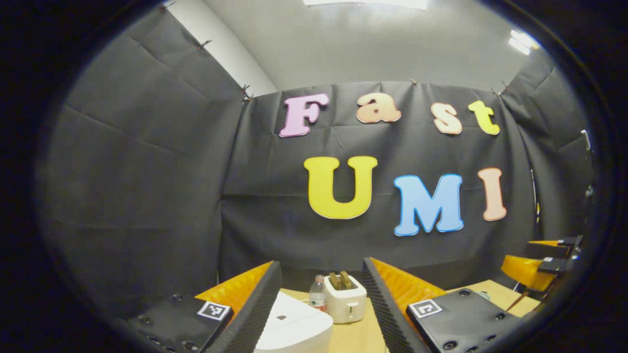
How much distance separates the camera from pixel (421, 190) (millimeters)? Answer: 720 mm.
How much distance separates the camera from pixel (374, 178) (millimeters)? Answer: 798 mm.
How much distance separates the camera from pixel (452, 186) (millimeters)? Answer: 685 mm.
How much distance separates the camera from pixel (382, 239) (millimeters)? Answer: 703 mm.
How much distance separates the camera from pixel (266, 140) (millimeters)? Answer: 1064 mm.
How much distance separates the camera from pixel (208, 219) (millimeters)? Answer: 883 mm.
